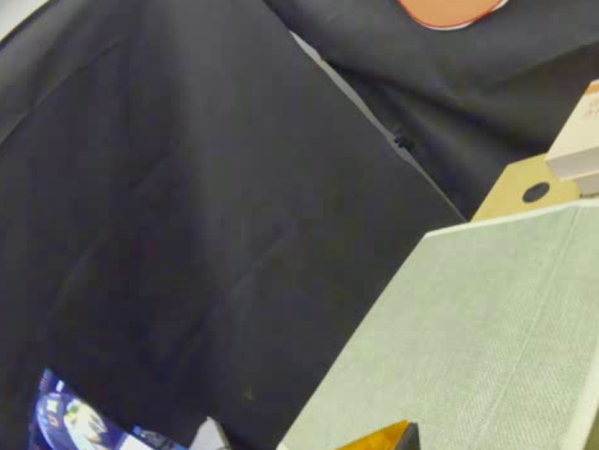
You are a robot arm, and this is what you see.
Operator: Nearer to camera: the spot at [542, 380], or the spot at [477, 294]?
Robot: The spot at [542, 380], I think.
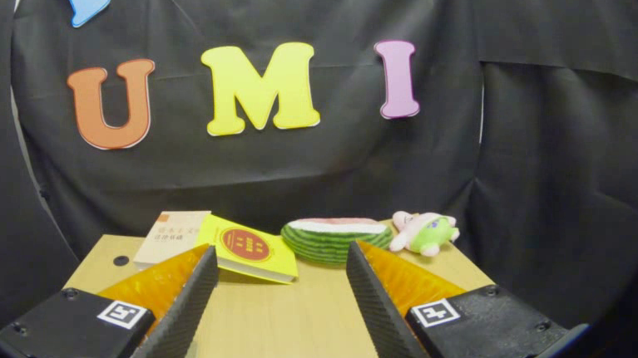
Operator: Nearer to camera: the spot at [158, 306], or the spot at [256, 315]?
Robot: The spot at [158, 306], I think.
